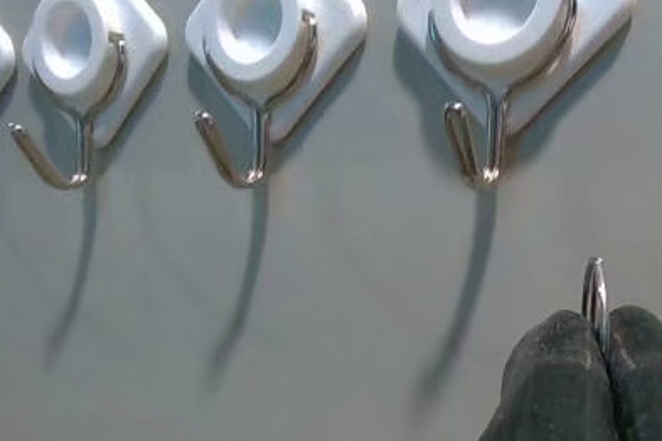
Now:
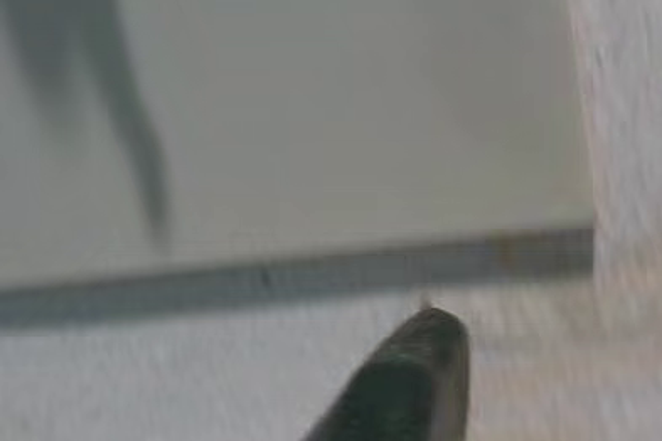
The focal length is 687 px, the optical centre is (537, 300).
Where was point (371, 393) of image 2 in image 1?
on the gripper
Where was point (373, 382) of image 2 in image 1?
on the gripper
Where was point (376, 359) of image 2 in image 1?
on the gripper
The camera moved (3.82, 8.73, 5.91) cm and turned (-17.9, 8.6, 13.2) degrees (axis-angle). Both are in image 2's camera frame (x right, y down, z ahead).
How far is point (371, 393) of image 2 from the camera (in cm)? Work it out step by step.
In image 1: it moves with the camera, so can't triangulate
Depth by eye ≈ 7.4 cm
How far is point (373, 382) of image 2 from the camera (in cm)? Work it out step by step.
In image 1: it moves with the camera, so can't triangulate
Depth by eye ≈ 7.6 cm
